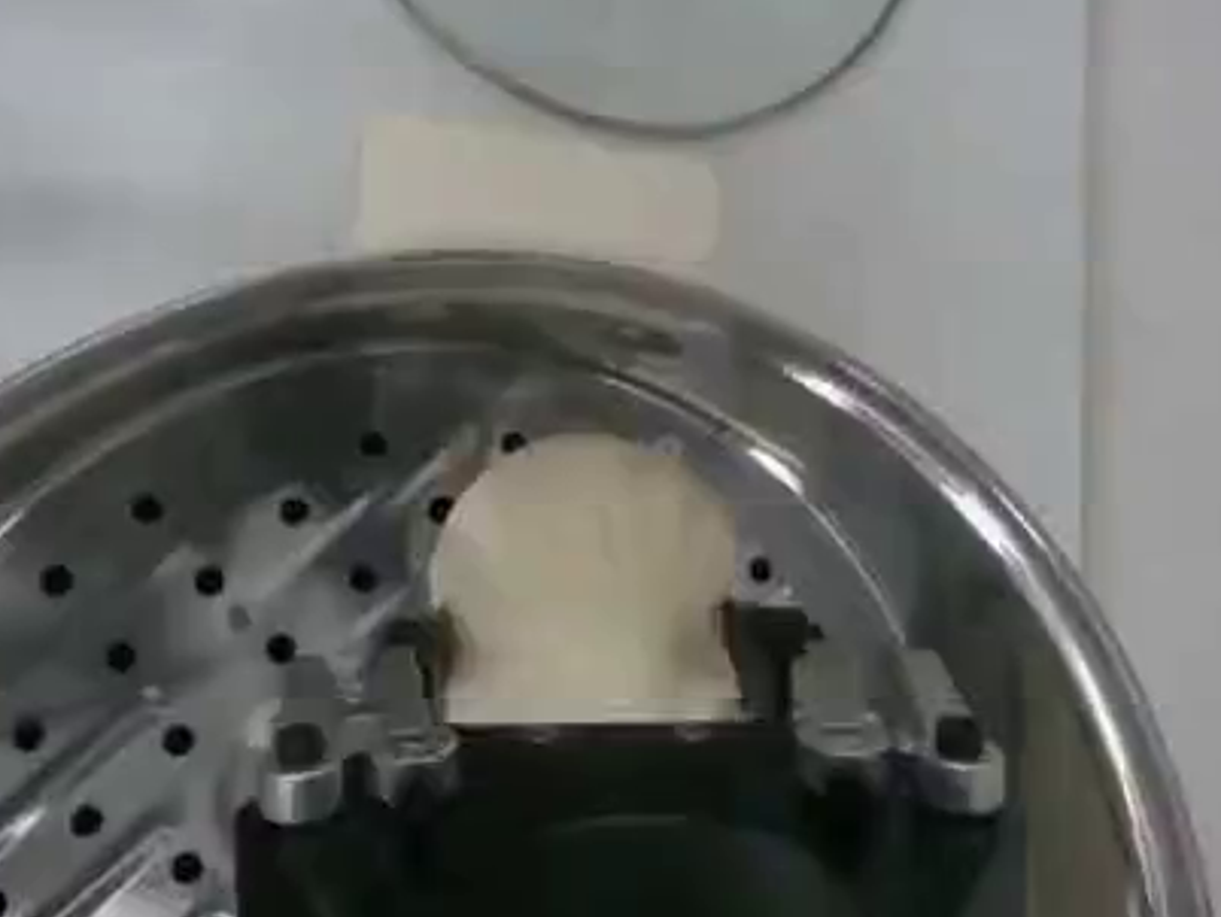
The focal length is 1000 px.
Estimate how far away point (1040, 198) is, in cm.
46.9
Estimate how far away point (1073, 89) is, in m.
0.480
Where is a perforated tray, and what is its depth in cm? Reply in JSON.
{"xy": [150, 660], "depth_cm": 22.5}
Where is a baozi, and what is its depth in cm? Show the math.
Position in the image: (587, 569)
Opposite edges: (432, 581), (736, 574)
Span in pixels = sqrt((736 - 432)^2 + (581 - 574)^2) = 304 px
Real span ≈ 6.0 cm
Depth = focal length * real span / span in pixels = 1000 * 6.0 / 304 = 19.7 cm
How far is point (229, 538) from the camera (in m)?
0.229
